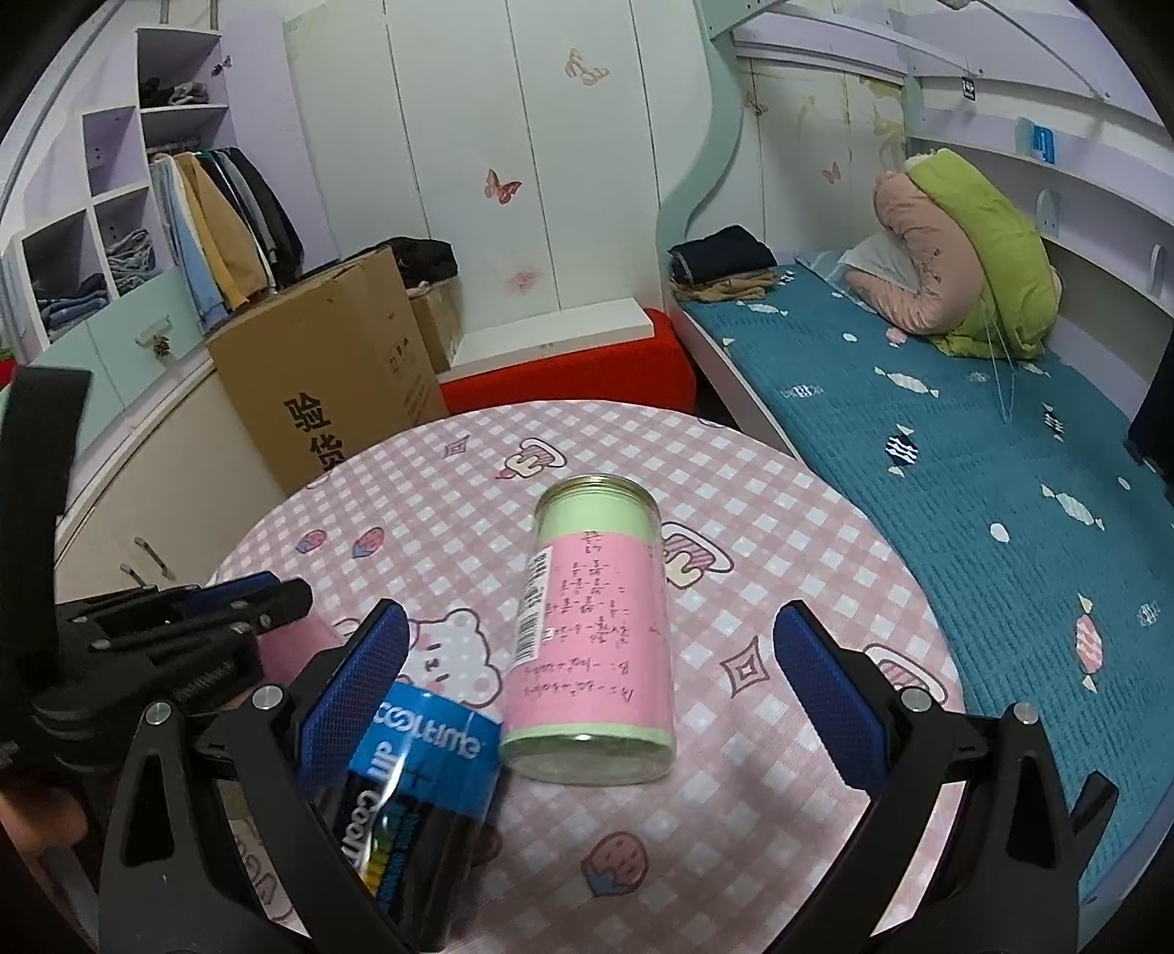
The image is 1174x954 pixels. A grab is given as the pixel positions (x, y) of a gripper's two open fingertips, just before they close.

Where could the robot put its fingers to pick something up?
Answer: [[509, 625], [693, 613]]

